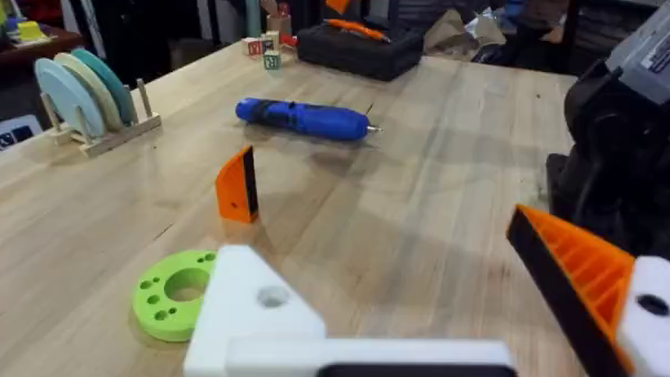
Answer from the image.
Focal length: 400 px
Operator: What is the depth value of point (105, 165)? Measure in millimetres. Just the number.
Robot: 525
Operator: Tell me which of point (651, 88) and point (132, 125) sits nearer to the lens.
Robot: point (651, 88)
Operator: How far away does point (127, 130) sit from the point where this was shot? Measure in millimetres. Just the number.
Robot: 577
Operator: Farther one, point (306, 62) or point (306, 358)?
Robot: point (306, 62)
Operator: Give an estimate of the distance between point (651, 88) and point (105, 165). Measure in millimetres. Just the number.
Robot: 594
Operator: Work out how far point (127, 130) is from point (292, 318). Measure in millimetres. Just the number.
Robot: 551
